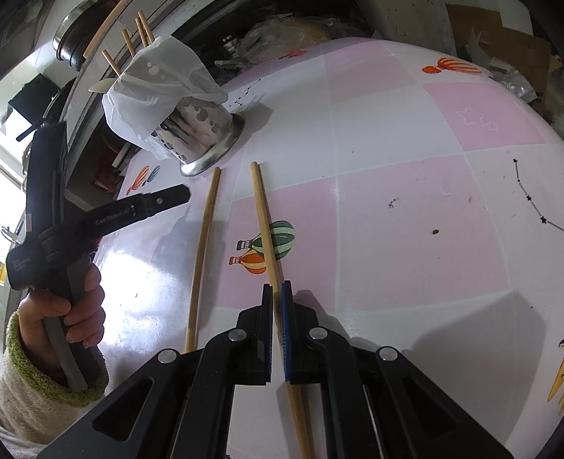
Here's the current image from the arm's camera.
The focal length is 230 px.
How far into the scene is the pink-and-white checked table seen at (x=406, y=138), counting from the camera? Tell me briefly. -> Looks like 14.4 centimeters.
Checking: how far is the point at (x=197, y=122) from my camera right now? Tell me briefly. -> Roughly 23.2 centimeters from the viewpoint.
Given the point at (x=243, y=41) and the point at (x=417, y=130), return the one farther from the camera. Tell me briefly. -> The point at (x=243, y=41) is the farther one.
what's the gap in depth from the point at (x=327, y=313) to the point at (x=124, y=163)
Tell me briefly. -> The point at (x=124, y=163) is farther by 62.0 centimeters.
What distance is the point at (x=138, y=270) from the camera at? Tell me briefly. -> The depth is 24.6 centimeters.
Can you tell how far the point at (x=115, y=365) is from the camera? Tell me briefly. -> Estimated at 18.3 centimeters.
